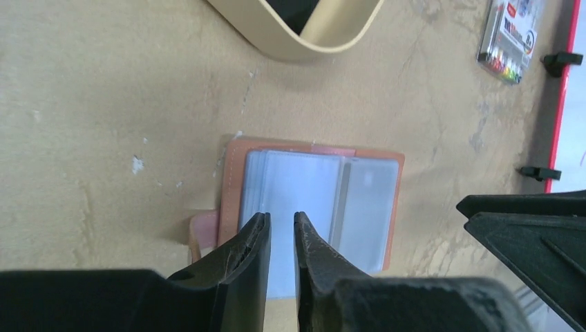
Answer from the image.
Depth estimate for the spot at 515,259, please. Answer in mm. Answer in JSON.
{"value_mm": 165}
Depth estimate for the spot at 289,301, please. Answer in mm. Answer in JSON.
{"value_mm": 217}
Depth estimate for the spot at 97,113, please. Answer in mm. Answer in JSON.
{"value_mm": 133}
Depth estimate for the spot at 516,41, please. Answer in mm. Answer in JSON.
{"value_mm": 322}
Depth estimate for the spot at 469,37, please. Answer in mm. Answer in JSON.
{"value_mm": 294}
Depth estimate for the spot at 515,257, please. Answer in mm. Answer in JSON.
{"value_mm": 165}
